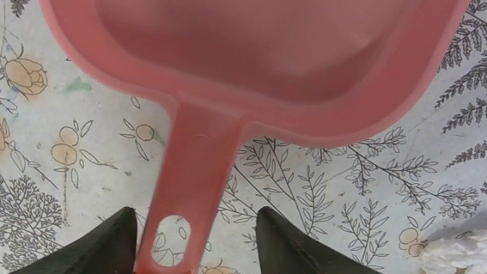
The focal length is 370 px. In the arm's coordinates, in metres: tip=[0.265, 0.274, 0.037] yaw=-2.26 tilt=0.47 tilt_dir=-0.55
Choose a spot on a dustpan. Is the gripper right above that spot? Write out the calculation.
Dustpan: pixel (260, 37)
Where the gripper would land: (195, 215)
Error right in the picture: about 0.025 m
Error up in the picture: about 0.066 m
Picture right, in the arm's axes = (cos(yaw), sin(yaw)) = (cos(-2.26), sin(-2.26)) = (-0.636, -0.772)
Picture up, in the arm's axes = (-sin(yaw), cos(yaw)) = (0.772, -0.636)
Move = error right * picture right + error up * picture up = 0.025 * (-0.636, -0.772) + 0.066 * (0.772, -0.636) = (0.035, -0.061) m
Goal = tip + move = (0.265, 0.274) + (0.035, -0.061) = (0.300, 0.213) m
Length of the move = sqrt(0.035^2 + (-0.061)^2) = 0.070 m
Lined up (within 0.02 m)? 0.070 >= 0.02, so no
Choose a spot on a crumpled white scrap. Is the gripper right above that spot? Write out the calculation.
Crumpled white scrap: pixel (474, 256)
Where the gripper would land: (195, 215)
Error right in the picture: about 0.128 m
Error up in the picture: about -0.029 m
Picture right, in the arm's axes = (cos(yaw), sin(yaw)) = (cos(-2.26), sin(-2.26)) = (-0.636, -0.772)
Picture up, in the arm's axes = (-sin(yaw), cos(yaw)) = (0.772, -0.636)
Move = error right * picture right + error up * picture up = 0.128 * (-0.636, -0.772) + (-0.029) * (0.772, -0.636) = (-0.104, -0.080) m
Goal = tip + move = (0.265, 0.274) + (-0.104, -0.080) = (0.161, 0.194) m
Length of the move = sqrt((-0.104)^2 + (-0.080)^2) = 0.131 m
Lined up (within 0.02 m)? 0.131 >= 0.02, so no
